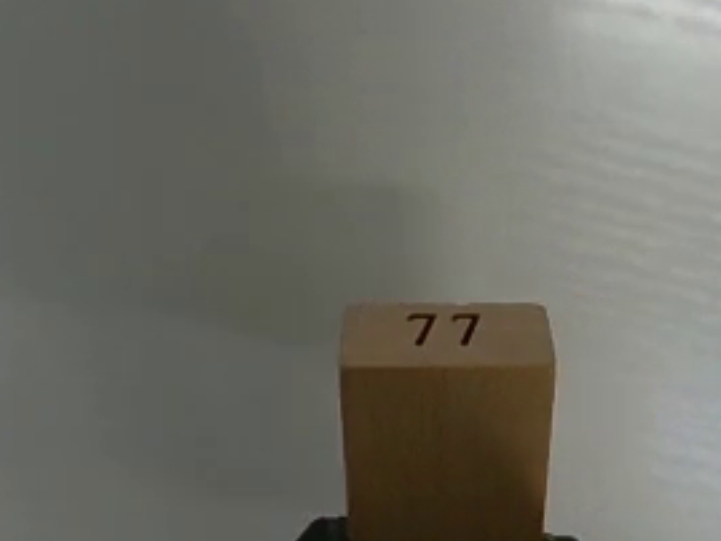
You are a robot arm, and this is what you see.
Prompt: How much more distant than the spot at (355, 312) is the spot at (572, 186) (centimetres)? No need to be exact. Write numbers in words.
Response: Four centimetres.

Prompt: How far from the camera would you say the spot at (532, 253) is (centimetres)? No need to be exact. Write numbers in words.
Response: Sixteen centimetres.

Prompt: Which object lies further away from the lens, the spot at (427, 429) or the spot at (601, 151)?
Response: The spot at (601, 151).

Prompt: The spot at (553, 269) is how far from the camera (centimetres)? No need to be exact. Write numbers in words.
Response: Sixteen centimetres.

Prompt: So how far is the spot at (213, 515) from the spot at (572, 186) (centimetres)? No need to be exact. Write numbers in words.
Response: Eight centimetres.

